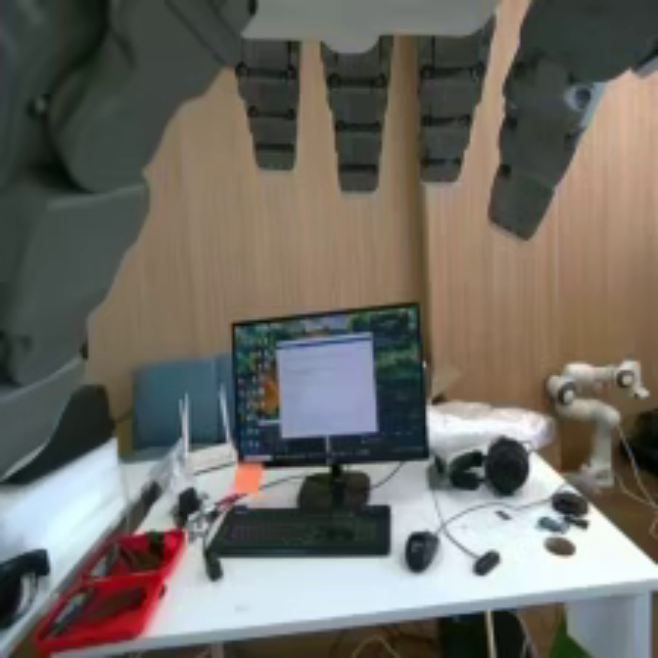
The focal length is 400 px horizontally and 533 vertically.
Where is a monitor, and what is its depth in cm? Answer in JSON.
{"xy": [333, 389], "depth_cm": 113.2}
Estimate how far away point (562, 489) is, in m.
1.049
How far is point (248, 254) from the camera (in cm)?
286.5
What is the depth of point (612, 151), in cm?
268.0
